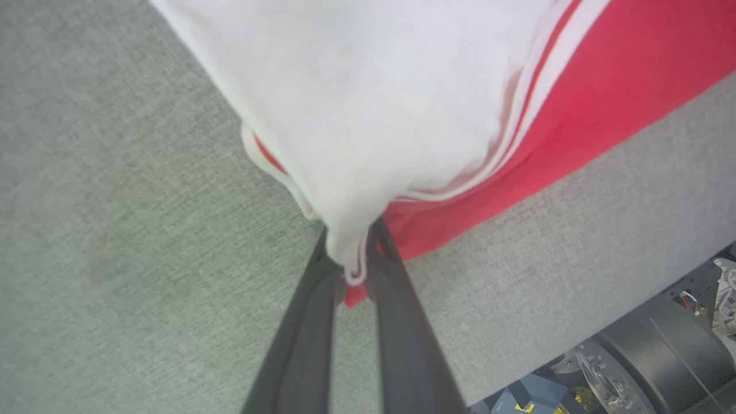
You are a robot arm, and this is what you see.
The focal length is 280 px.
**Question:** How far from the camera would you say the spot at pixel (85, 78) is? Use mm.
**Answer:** 89 mm.

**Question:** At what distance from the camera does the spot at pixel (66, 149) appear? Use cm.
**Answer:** 9.3 cm.

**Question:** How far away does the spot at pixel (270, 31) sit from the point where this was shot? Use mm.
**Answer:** 90 mm.

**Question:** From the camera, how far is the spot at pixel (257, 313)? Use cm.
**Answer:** 11.6 cm.

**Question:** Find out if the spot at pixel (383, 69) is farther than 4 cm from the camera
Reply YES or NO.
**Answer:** YES.

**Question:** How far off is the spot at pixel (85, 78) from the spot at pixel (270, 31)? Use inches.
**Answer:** 2.5 in.

